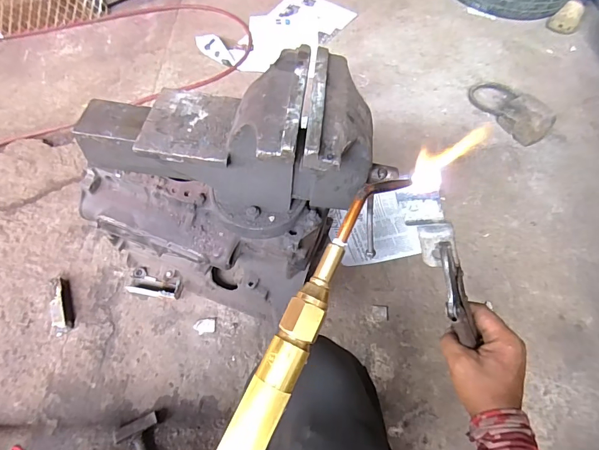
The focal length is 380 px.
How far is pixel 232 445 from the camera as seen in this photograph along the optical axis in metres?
0.238

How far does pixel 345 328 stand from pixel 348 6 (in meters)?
1.441

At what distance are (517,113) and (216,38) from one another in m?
1.078

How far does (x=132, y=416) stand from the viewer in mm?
775

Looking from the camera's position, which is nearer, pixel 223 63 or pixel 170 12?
pixel 223 63

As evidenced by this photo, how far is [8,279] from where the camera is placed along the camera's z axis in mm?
922

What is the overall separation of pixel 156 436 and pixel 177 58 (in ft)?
4.068

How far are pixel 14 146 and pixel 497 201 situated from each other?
4.832 ft

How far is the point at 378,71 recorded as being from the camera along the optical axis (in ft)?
4.743

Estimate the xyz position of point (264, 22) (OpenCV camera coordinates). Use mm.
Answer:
(-143, -832, 1568)

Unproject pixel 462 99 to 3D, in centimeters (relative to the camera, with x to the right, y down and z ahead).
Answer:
(59.4, -45.6, 139.0)

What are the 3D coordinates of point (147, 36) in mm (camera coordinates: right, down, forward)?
(-600, -746, 1508)

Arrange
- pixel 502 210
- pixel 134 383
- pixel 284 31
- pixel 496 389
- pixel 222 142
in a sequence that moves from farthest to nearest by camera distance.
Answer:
1. pixel 284 31
2. pixel 502 210
3. pixel 134 383
4. pixel 222 142
5. pixel 496 389

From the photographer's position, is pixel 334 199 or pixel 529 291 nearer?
pixel 334 199

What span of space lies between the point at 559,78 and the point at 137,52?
1650 mm

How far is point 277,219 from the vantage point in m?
0.627

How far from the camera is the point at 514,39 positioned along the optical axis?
169.5 cm

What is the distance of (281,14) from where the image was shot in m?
1.606

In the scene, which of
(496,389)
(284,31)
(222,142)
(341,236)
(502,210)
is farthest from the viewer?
(284,31)

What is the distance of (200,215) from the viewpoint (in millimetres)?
700

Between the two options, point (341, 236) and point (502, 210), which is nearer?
point (341, 236)

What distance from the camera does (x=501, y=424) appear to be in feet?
1.178

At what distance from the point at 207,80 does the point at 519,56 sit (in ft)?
4.183
